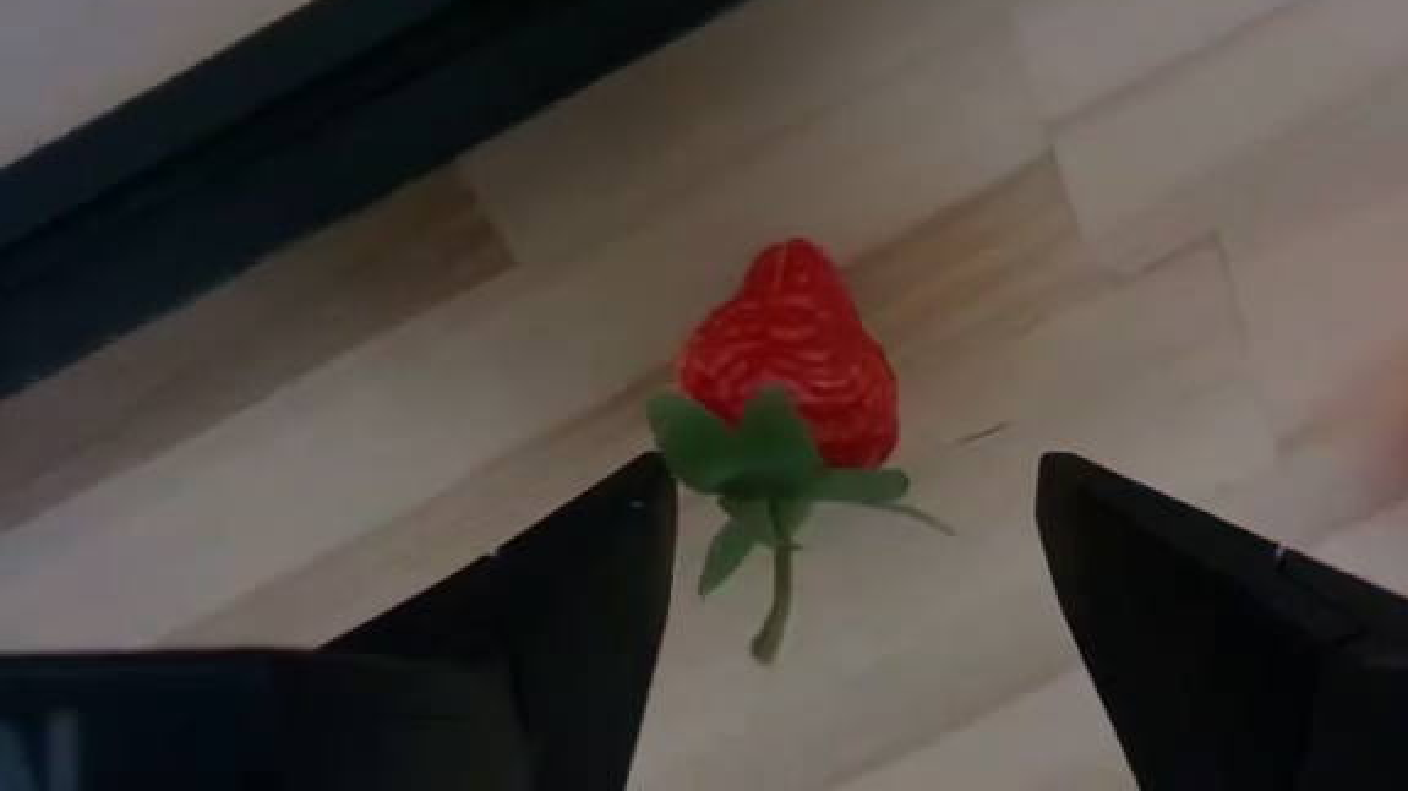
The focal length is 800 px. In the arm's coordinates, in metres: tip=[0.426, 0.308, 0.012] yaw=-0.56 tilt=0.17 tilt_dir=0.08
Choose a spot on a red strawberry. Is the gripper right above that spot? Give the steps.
Red strawberry: pixel (789, 373)
Going straight down, the gripper lands at: (862, 495)
Offset right in the picture ~ -0.011 m
Offset up in the picture ~ 0.020 m
Picture right, in the arm's axes = (cos(yaw), sin(yaw)) = (cos(-0.56), sin(-0.56)) = (0.847, -0.531)
Picture up, in the arm's axes = (-sin(yaw), cos(yaw)) = (0.531, 0.847)
Move = offset right * picture right + offset up * picture up = -0.011 * (0.847, -0.531) + 0.020 * (0.531, 0.847) = (0.001, 0.023) m
Goal = tip + move = (0.426, 0.308) + (0.001, 0.023) = (0.427, 0.331) m
Length of the move = sqrt(0.001**2 + 0.023**2) = 0.023 m
Lined up (within 0.02 m)? 0.023 >= 0.02, so no
